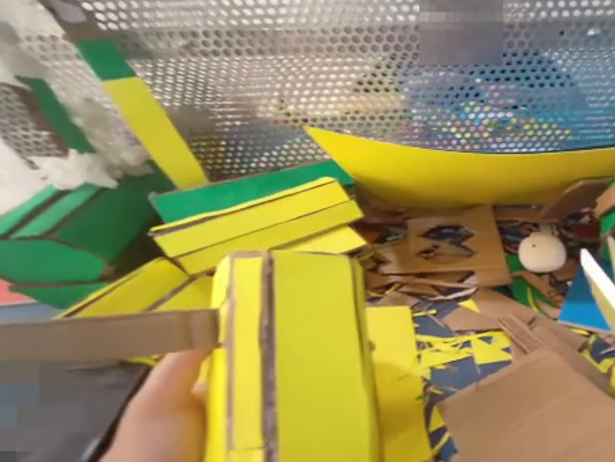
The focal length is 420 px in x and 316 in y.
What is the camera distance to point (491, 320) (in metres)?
0.35

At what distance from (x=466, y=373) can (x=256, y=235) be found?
0.820 feet

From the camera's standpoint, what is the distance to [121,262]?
1.513 feet

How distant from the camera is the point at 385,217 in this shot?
0.54 metres

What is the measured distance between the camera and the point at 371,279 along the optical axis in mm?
447

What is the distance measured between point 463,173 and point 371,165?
0.09m

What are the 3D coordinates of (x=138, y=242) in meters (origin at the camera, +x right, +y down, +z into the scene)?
(-0.143, 0.018, 0.466)

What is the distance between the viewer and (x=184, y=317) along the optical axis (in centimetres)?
25.3

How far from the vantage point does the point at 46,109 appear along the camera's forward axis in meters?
0.51

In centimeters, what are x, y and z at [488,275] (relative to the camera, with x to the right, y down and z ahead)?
(18.1, 5.7, 40.3)

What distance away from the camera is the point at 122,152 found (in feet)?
1.77

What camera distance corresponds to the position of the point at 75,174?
516mm

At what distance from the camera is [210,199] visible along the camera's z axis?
1.625ft

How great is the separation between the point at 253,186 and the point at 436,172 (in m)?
0.20

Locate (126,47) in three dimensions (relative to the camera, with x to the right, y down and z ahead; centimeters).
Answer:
(-15.6, -22.7, 52.8)
